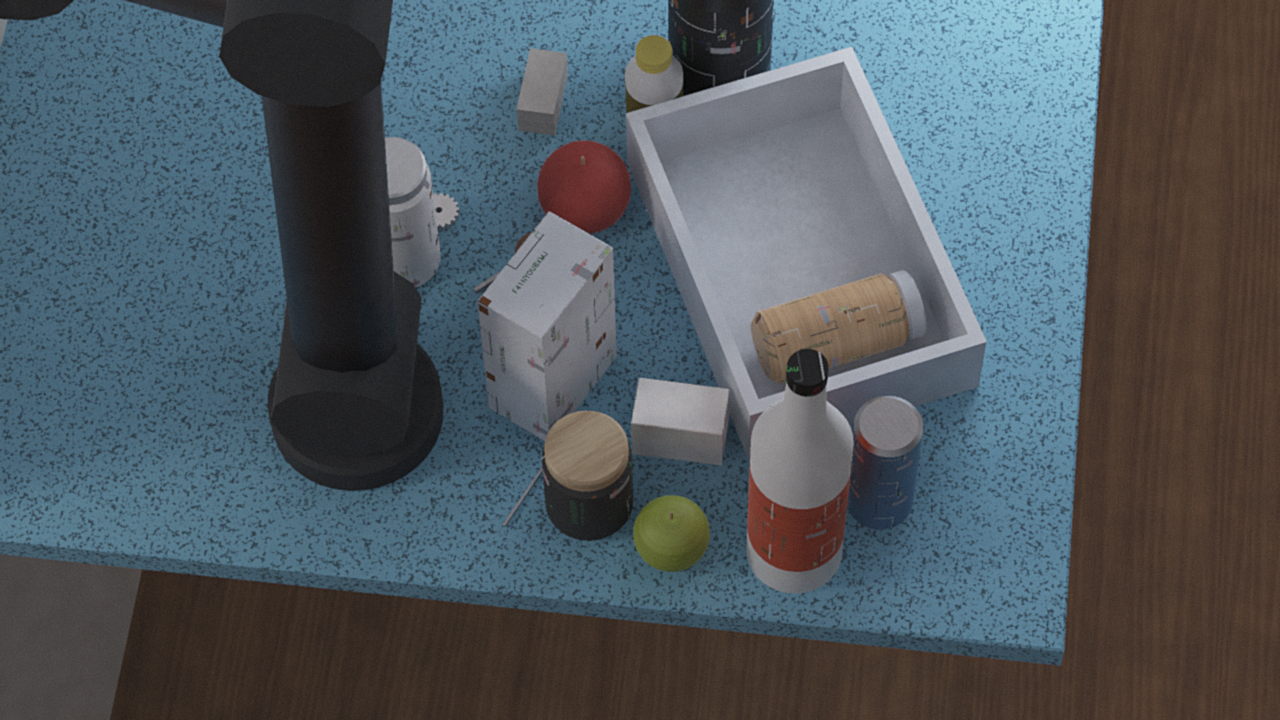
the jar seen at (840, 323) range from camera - 2.6 m.
